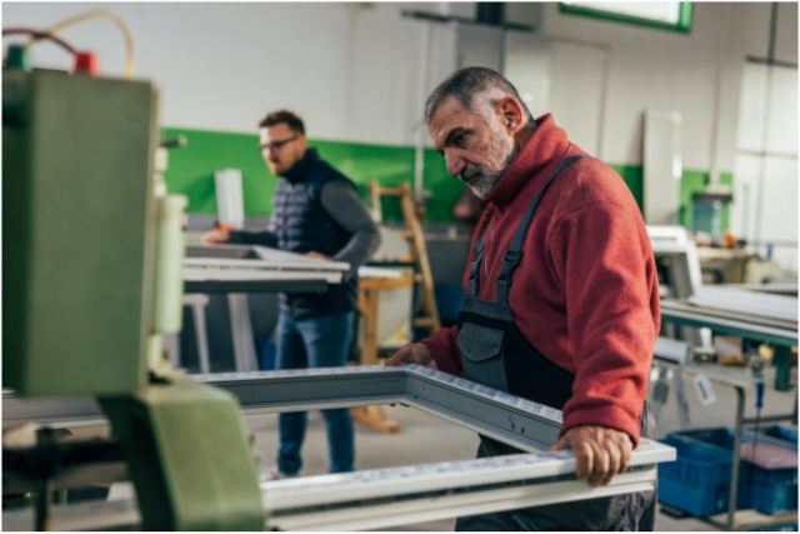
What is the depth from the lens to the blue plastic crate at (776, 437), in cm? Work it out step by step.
Edge pixels: (760, 430), (797, 441)
Physical size across the view ≈ 17.5 cm
Apparent size = sqrt((797 - 760)^2 + (441 - 430)^2) = 39 px
Focal length ≈ 770 px
Depth = focal length * physical size / apparent size = 770 * 17.5 / 39 = 345.5 cm
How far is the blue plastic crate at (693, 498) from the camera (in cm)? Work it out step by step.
Edge pixels: (658, 493), (728, 503)
Physical size across the view ≈ 29.8 cm
Apparent size = sqrt((728 - 658)^2 + (503 - 493)^2) = 71 px
Depth = focal length * physical size / apparent size = 770 * 29.8 / 71 = 323.2 cm
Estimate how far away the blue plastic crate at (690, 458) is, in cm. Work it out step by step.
Edge pixels: (659, 465), (731, 465)
Physical size across the view ≈ 30.1 cm
Apparent size = 731 - 659 = 72 px
Depth = focal length * physical size / apparent size = 770 * 30.1 / 72 = 321.9 cm
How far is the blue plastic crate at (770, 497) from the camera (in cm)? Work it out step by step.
Edge pixels: (749, 500), (797, 498)
Physical size across the view ≈ 20.4 cm
Apparent size = sqrt((797 - 749)^2 + (500 - 498)^2) = 48 px
Depth = focal length * physical size / apparent size = 770 * 20.4 / 48 = 327.2 cm
